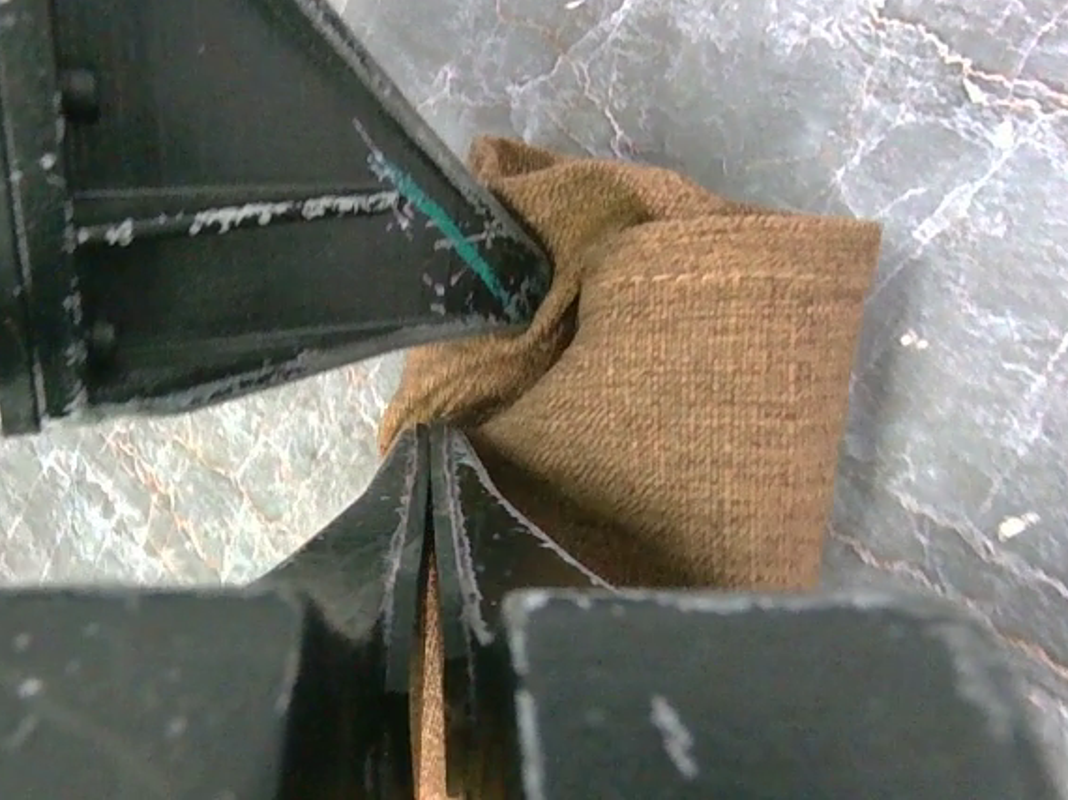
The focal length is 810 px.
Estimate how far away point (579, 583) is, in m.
0.081
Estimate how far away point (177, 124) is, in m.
0.101
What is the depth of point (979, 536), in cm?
11.9
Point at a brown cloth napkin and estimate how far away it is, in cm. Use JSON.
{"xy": [651, 411], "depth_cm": 11.8}
